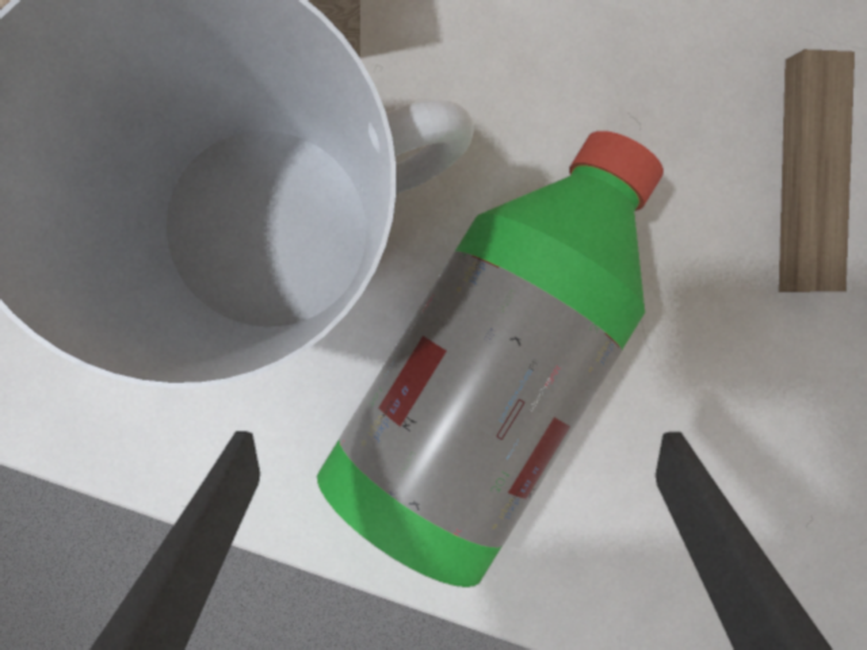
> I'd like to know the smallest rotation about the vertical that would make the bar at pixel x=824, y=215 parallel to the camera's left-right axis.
approximately 89°
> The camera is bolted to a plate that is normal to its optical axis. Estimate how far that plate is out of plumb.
approximately 82°
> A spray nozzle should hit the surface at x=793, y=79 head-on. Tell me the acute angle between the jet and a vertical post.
approximately 90°
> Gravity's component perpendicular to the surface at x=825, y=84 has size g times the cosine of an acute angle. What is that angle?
approximately 0°
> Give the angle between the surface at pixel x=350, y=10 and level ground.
approximately 90°
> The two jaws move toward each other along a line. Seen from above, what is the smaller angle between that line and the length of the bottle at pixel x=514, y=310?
approximately 58°
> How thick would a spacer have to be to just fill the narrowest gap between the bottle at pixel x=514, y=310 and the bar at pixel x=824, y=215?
approximately 3.1 in
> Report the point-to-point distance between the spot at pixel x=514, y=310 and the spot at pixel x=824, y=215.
approximately 6.4 in
